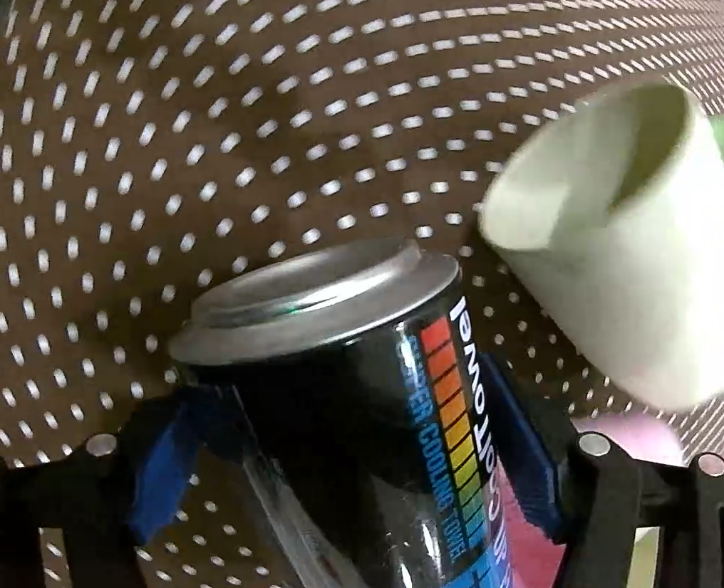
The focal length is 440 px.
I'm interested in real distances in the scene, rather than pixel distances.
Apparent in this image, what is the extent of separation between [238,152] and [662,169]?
11.7 centimetres

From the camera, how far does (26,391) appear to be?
11.1cm

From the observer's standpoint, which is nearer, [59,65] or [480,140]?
[59,65]

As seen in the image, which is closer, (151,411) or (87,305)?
(151,411)

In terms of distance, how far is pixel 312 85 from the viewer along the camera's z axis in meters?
0.127

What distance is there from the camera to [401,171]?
0.139 meters

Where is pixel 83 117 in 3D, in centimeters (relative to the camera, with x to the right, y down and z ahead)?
(-8.7, -5.3, 10.8)

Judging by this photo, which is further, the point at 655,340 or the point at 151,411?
the point at 655,340

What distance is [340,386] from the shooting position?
74 mm

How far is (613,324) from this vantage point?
0.124 metres

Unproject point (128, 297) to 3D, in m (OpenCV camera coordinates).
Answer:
(-0.070, 0.002, 0.119)

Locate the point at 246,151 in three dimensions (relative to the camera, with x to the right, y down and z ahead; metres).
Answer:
(-0.035, -0.043, 0.125)

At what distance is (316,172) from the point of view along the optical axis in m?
0.131

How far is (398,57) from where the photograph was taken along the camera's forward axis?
13.4 centimetres

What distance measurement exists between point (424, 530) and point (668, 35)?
0.273m

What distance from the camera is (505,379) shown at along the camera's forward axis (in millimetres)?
100

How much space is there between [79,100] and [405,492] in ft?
0.460

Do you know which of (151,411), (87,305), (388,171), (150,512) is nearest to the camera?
(150,512)

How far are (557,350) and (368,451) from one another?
117 mm

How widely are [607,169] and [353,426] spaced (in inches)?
5.24

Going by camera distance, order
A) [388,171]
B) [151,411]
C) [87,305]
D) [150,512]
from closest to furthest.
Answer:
[150,512], [151,411], [87,305], [388,171]

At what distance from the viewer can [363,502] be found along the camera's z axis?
79mm

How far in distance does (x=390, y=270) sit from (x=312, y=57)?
8.5 cm
